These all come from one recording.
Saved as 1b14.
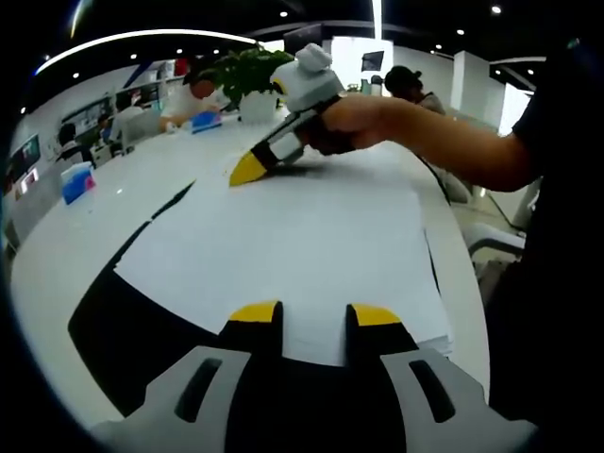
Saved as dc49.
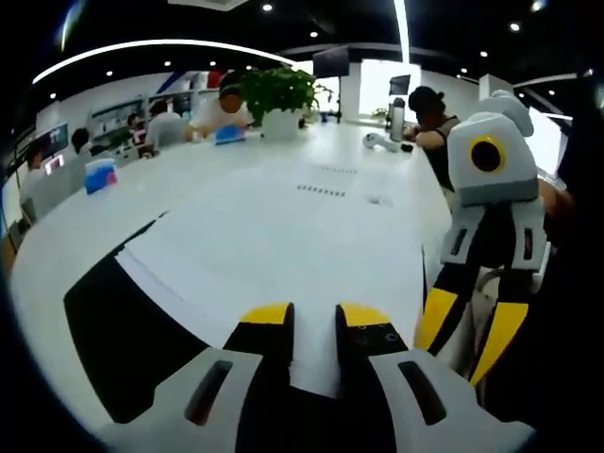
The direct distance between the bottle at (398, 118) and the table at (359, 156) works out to 544 mm.
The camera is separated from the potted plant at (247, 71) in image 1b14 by 494 mm.
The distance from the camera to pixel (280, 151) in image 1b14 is 210 mm.
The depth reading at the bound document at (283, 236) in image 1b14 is 174 mm.
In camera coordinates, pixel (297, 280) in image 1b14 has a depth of 139 mm.
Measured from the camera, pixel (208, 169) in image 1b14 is 303 mm away.
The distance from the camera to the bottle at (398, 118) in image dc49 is 832 mm.
